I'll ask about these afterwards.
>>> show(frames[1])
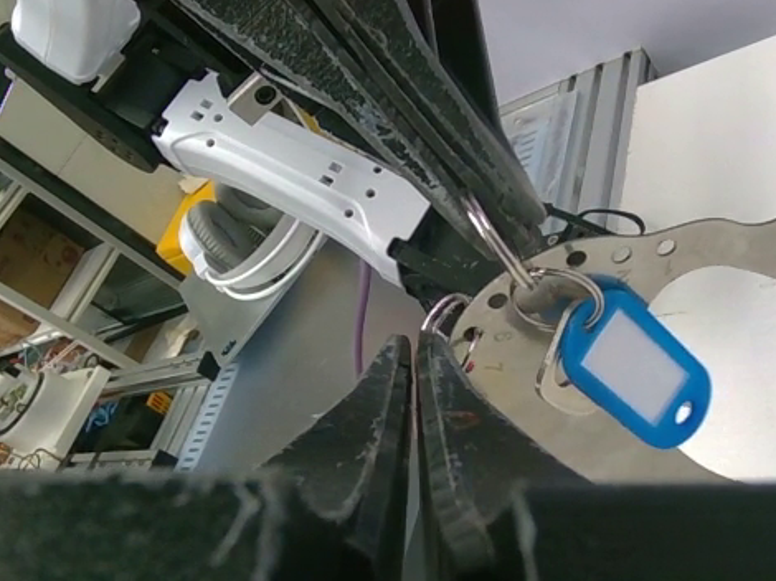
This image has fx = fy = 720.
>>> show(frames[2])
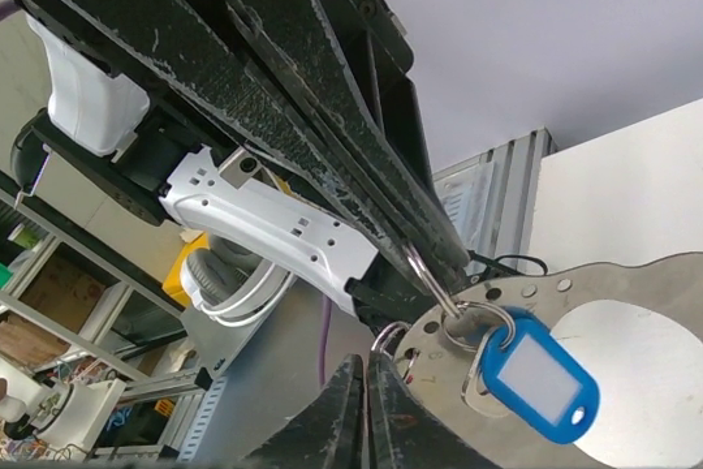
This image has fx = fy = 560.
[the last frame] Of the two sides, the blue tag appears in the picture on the right.
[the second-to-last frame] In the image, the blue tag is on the right.
